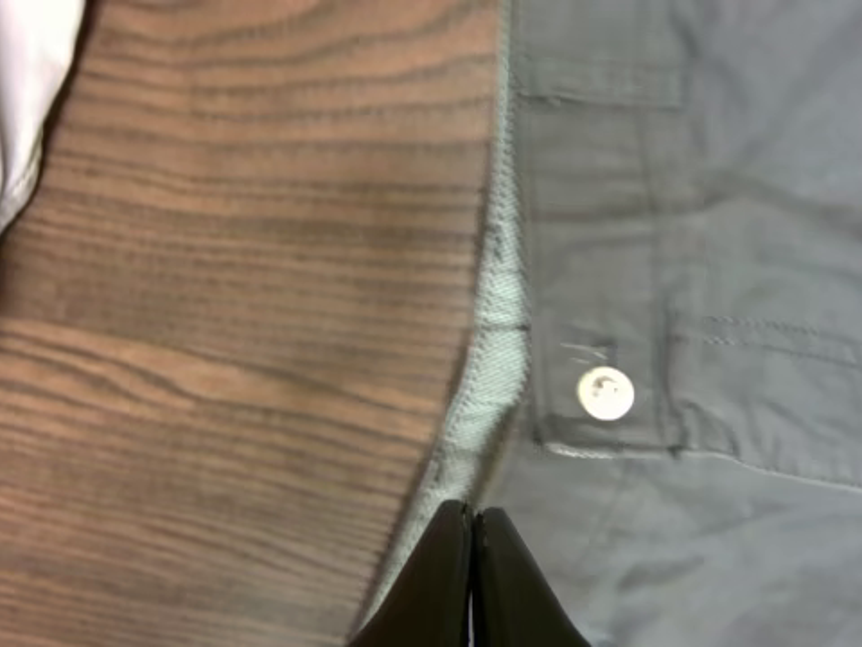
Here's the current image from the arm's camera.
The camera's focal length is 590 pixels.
Q1. What sign is the pale round button at x=604, y=385's horizontal offset from centre if rightward counts as positive, positive or negative?
A1. positive

Q2. Should the camera pan right to bring the pale round button at x=604, y=385 to the centre of the shot?
A2. yes

